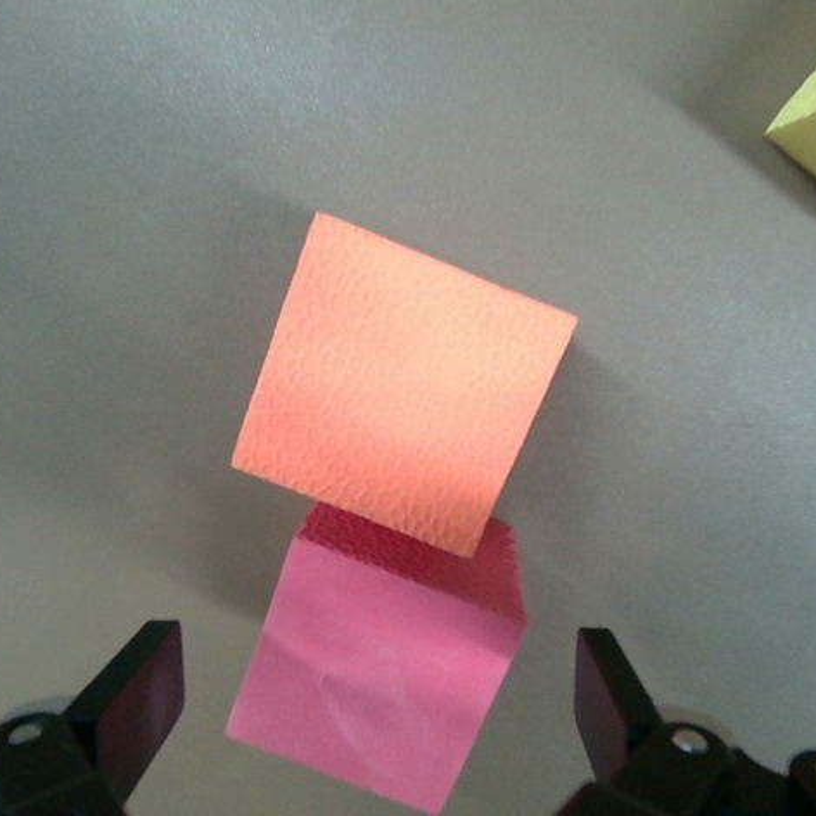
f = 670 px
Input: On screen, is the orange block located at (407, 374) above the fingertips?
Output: Yes.
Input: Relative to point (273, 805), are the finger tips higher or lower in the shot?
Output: Higher.
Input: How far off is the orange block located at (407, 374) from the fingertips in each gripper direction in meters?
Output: 0.007 metres to the right; 0.071 metres up; 0.013 metres back.
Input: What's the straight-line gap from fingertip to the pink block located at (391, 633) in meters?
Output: 0.009 metres.
